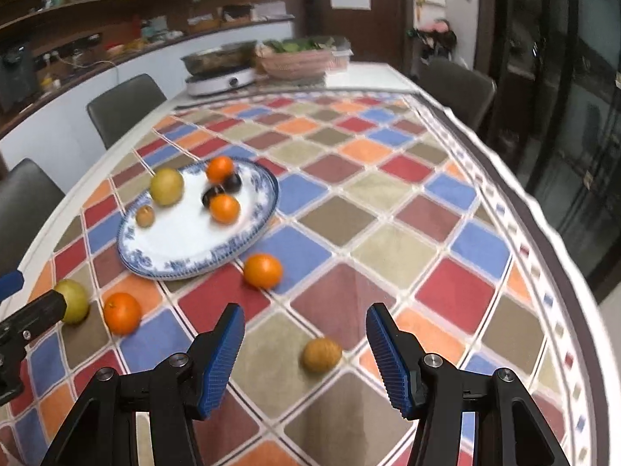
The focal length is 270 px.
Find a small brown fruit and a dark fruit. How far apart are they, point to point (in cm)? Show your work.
Small brown fruit: pixel (321, 353), depth ~ 16.8 cm
Dark fruit: pixel (215, 189), depth ~ 30.0 cm
Offset in the image plane ~ 17.8 cm
Depth offset = 30.0 - 16.8 = 13.2 cm
Straight-line distance = sqrt(offset in the image plane**2 + depth offset**2) = sqrt(17.8**2 + 13.2**2) = 22.2 cm
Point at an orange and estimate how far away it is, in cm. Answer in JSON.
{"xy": [121, 308], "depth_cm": 18.8}
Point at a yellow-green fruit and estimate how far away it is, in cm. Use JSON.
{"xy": [167, 181], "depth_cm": 30.1}
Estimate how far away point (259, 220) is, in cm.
27.5
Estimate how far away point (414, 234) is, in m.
0.266
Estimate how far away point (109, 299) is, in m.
0.190
